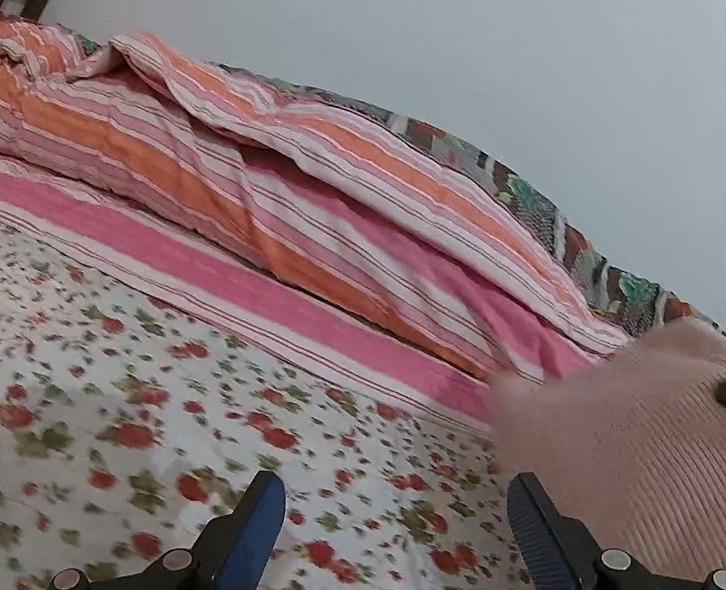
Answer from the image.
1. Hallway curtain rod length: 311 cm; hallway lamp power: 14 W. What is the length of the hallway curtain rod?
The hallway curtain rod is 311 cm long.
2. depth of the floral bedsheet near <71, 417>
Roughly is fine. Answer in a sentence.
Judging by eye, the floral bedsheet near <71, 417> is 176mm from the camera.
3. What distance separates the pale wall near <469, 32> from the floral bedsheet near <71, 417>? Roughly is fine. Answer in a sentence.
The pale wall near <469, 32> and the floral bedsheet near <71, 417> are 738mm apart.
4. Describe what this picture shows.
A gripper's two dark fingers point toward a white cloth with red flowers, with a folded pink, orange and white striped fabric behind it, a pale pink ribbed fabric item on the right, and a plain pale wall beyond.
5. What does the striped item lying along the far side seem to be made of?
It seems to be made of soft woven fabric.
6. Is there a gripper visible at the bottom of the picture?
Yes, two dark gripper fingers can be seen along the bottom edge.
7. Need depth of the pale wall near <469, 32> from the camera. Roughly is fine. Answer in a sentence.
The distance from the camera to the pale wall near <469, 32> is 582mm.
